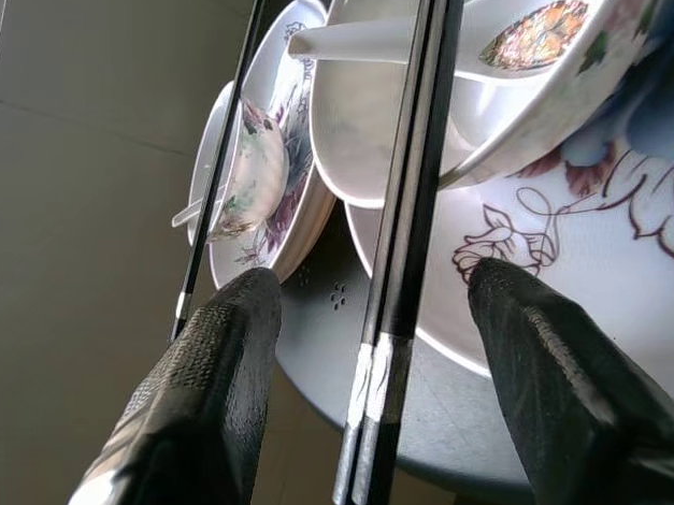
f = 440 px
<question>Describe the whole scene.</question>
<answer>A round grey table holds floral-patterned plates with bowls and white spoons. Dark chopsticks with silver bands extend past the table's edge, between the two black gripper fingers. A plain greyish floor is visible on the left.</answer>
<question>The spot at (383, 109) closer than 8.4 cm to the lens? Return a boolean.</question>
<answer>false</answer>
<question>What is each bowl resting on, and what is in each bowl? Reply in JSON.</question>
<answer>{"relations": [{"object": "bowl", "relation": "on", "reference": "plate"}, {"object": "spoon", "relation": "in", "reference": "bowl"}]}</answer>
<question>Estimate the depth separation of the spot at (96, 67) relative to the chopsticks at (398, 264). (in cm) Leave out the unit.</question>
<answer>38.2</answer>
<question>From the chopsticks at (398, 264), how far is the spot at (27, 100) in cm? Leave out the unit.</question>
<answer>52.5</answer>
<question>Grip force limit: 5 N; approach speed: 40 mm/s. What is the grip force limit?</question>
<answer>The grip force limit is 5 N.</answer>
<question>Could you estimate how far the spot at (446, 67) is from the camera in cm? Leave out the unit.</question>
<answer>10.7</answer>
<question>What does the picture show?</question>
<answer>A black gripper is positioned around dark chopsticks beside floral tableware on a round grey table.</answer>
